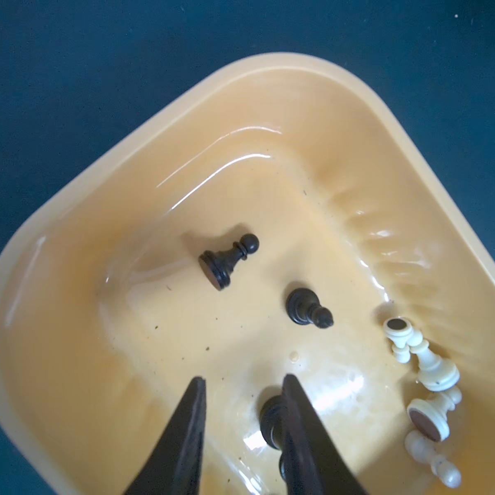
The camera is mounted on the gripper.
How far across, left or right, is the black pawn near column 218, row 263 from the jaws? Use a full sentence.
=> The off-center distance of the black pawn near column 218, row 263 from the gripper centerline is 0.5 inches to the left.
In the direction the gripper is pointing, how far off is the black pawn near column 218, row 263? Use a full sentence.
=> The gripper's remaining advance to be level with the black pawn near column 218, row 263 is 2.2 inches.
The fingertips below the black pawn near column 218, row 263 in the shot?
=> Yes.
